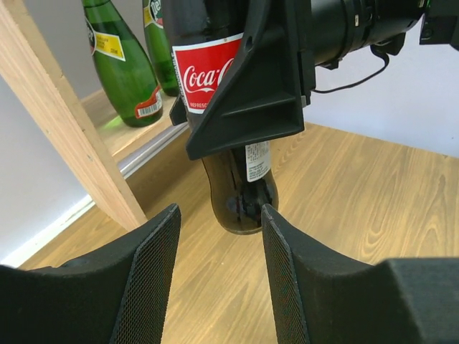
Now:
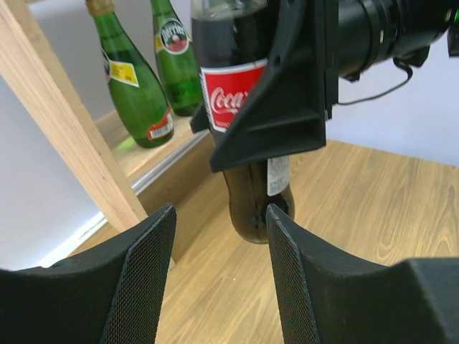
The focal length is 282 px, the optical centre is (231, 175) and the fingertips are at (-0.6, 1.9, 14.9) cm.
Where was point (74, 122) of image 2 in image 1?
[56, 95]
